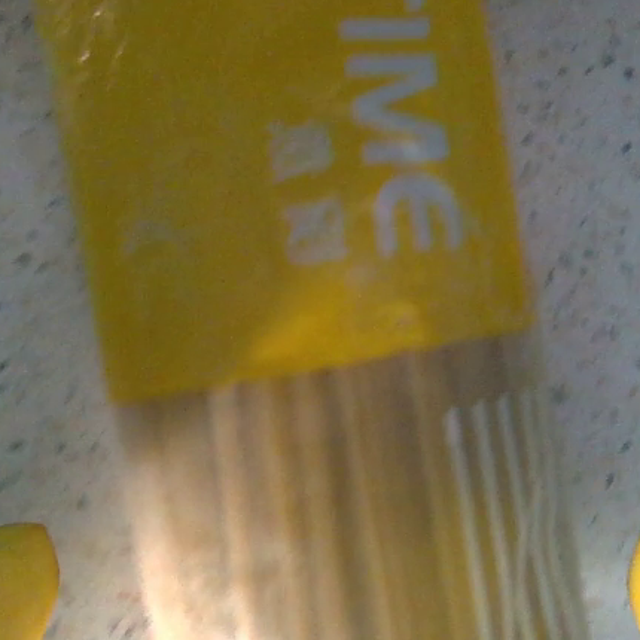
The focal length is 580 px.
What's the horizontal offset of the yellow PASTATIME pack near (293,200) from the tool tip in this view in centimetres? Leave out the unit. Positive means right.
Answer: -0.7
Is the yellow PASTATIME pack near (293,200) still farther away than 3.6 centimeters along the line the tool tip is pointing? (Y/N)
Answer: N
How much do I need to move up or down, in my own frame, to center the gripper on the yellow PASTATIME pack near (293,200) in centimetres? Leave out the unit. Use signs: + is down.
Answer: -5.3
